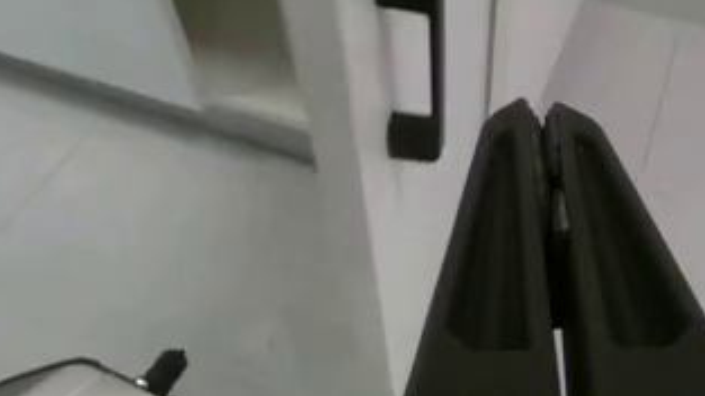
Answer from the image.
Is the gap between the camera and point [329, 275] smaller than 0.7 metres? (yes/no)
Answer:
No
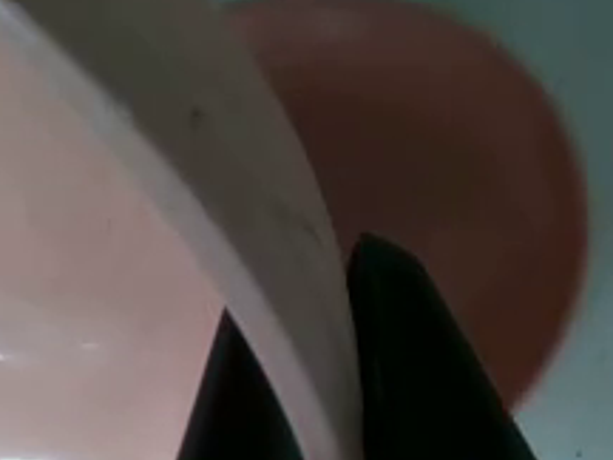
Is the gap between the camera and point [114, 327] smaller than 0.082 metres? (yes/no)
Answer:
No
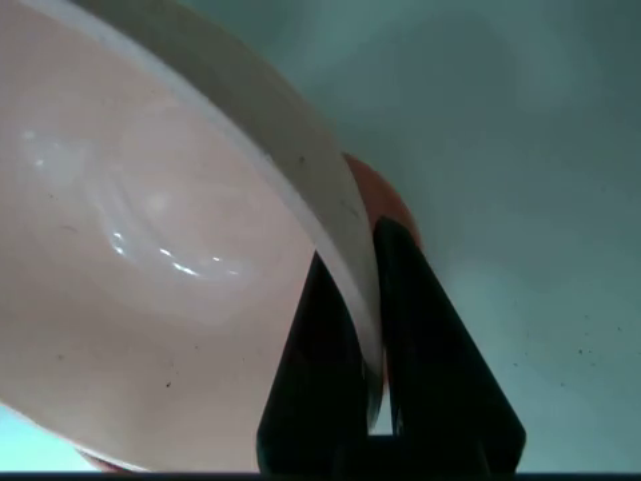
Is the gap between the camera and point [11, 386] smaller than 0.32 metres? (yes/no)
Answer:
Yes
